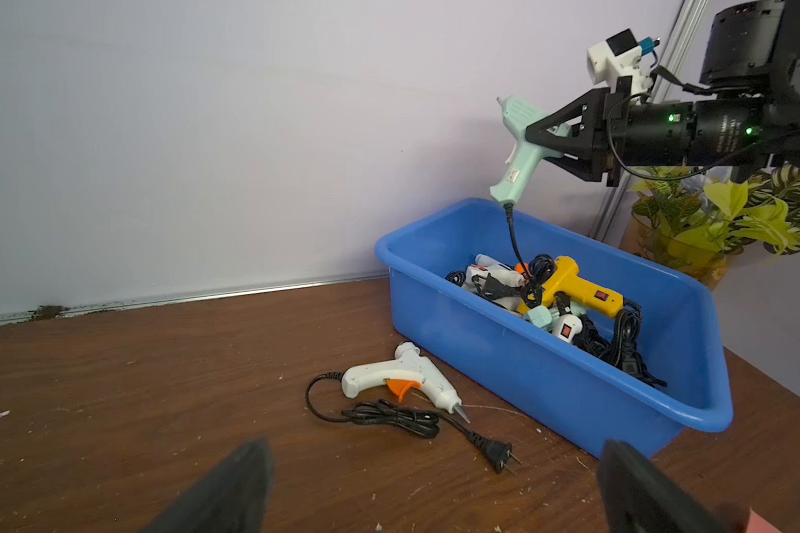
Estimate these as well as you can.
The answer for where the storage box @ (x=494, y=343) is vertically in the image relative to the mint glue gun @ (x=513, y=168) is down.
Keeping the gripper fixed, to line up with it the white glue gun @ (x=404, y=376) would have to be pushed in this view to the right.
The answer for where the mint glue gun @ (x=513, y=168) is vertically in the image relative to the white glue gun @ (x=404, y=376) is up.
Best lateral move for the gripper to clear the storage box @ (x=494, y=343): left.
